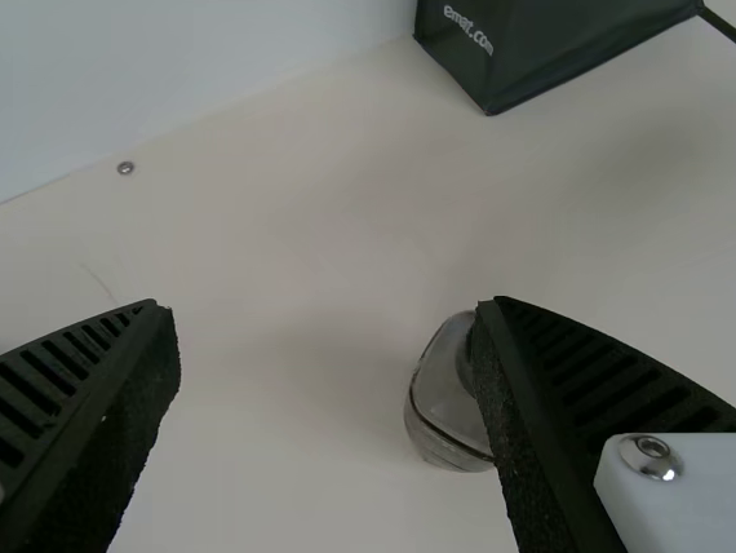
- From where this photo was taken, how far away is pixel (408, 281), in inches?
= 15.7
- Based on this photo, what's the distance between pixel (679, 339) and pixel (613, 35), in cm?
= 29.3
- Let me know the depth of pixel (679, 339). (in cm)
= 38.2
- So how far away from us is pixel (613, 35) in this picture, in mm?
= 476
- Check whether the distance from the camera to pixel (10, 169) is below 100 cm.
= Yes.
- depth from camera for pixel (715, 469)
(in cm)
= 6.6
